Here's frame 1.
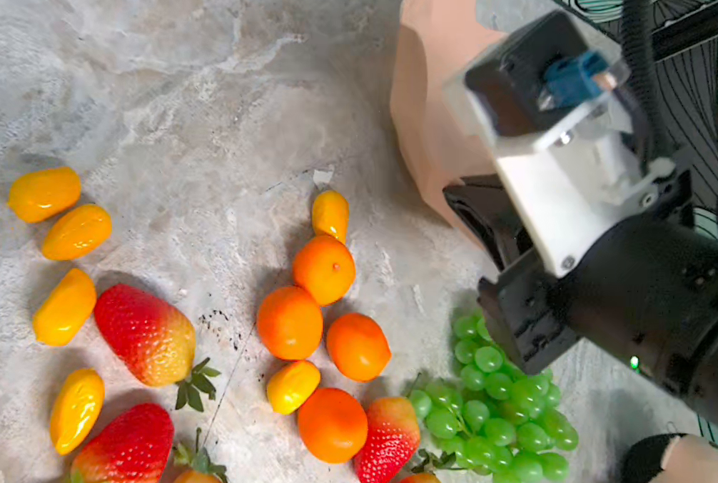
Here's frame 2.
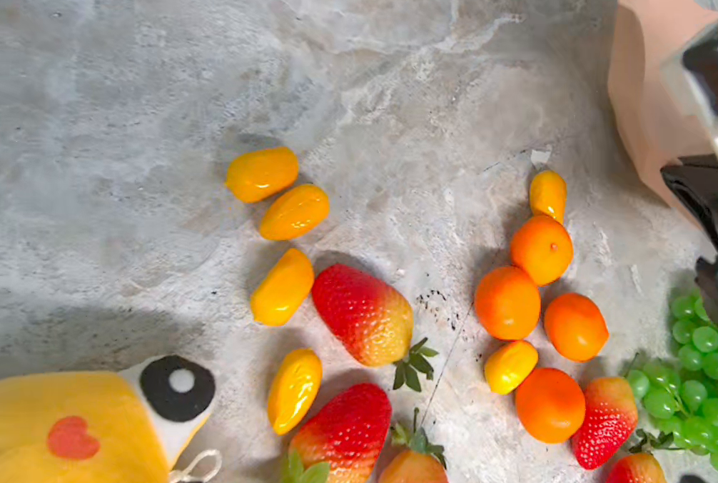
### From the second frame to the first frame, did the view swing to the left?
no

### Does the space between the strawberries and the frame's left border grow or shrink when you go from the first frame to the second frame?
grow

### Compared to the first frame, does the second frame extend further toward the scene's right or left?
left

